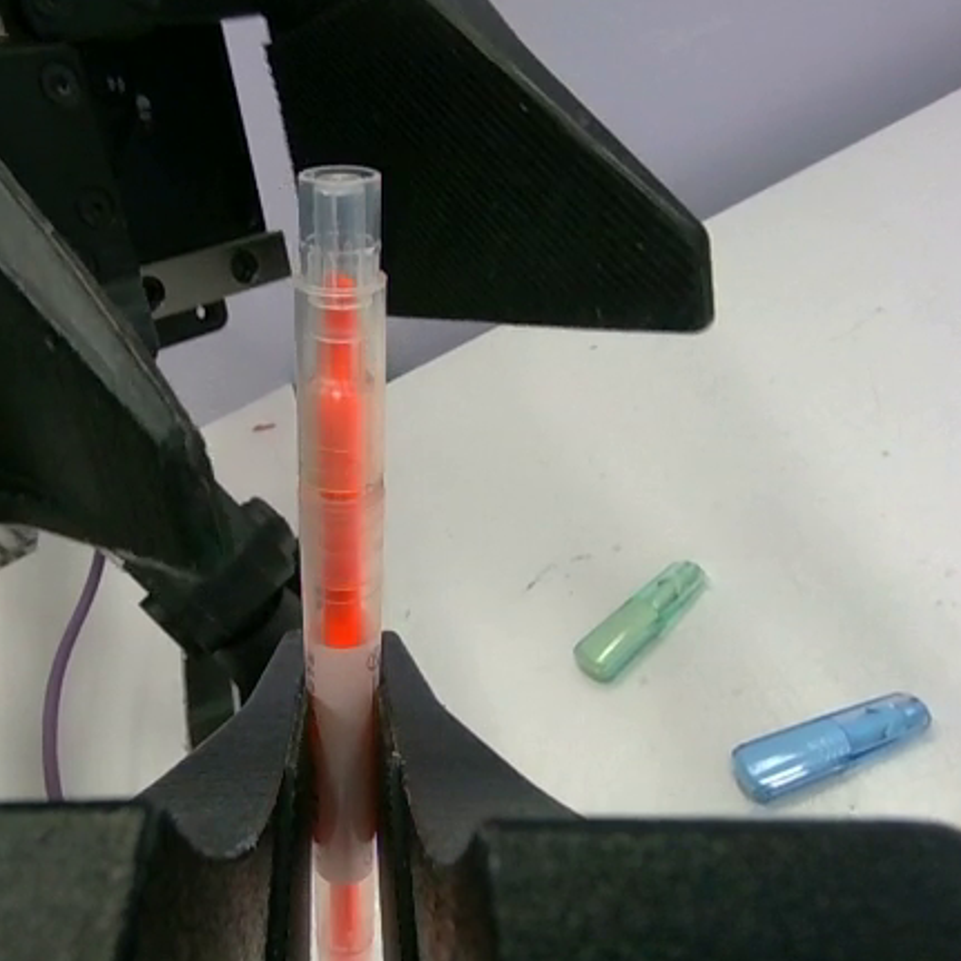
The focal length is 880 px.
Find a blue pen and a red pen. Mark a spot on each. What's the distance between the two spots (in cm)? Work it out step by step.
Blue pen: pixel (788, 761), depth: about 39.1 cm
Red pen: pixel (342, 277), depth: about 8.8 cm
Difference in the image plane: about 23.5 cm
Depth difference = 39.1 - 8.8 = 30.3 cm
Total distance = sqrt(difference in the image plane^2 + depth difference^2) = sqrt(23.5^2 + 30.3^2) = 38.3 cm
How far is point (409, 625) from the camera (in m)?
0.554
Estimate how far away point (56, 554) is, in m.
0.764
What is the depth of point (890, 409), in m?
0.501
